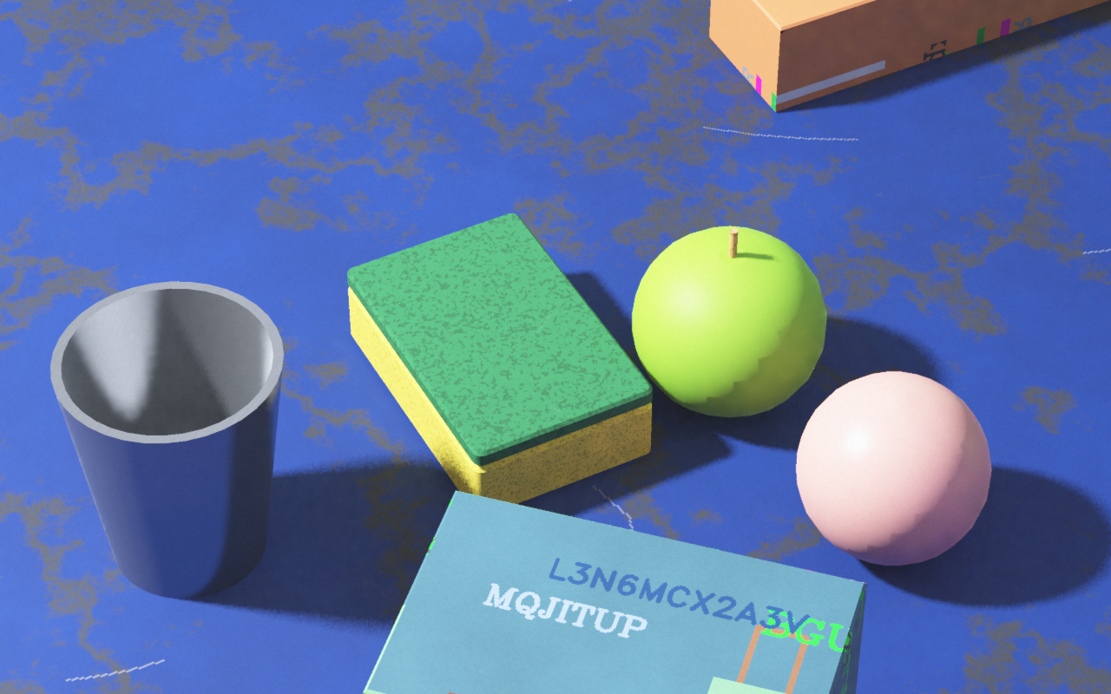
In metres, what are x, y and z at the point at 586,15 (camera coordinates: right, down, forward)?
(0.011, -0.119, 1.094)

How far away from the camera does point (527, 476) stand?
91.2cm

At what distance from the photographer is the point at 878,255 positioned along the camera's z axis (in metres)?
1.001

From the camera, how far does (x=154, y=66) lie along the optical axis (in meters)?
1.073

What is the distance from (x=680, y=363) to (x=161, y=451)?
6.61 inches

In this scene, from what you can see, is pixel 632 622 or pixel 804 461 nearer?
pixel 632 622

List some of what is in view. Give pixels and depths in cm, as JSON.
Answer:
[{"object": "sponge", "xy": [500, 362], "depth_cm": 92.3}]

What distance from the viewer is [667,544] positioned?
0.800 metres

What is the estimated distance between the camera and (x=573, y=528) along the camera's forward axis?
80.4cm

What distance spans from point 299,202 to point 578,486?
16.1cm

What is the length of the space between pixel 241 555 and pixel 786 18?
0.281m

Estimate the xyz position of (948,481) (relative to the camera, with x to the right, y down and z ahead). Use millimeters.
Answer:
(112, 38, 866)

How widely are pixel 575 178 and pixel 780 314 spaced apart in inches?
5.51

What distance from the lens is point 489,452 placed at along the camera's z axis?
35.31 inches

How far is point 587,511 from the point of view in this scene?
3.012 ft

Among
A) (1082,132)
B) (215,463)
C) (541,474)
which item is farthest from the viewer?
(1082,132)

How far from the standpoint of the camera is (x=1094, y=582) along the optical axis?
2.943ft

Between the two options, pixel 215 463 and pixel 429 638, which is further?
pixel 215 463
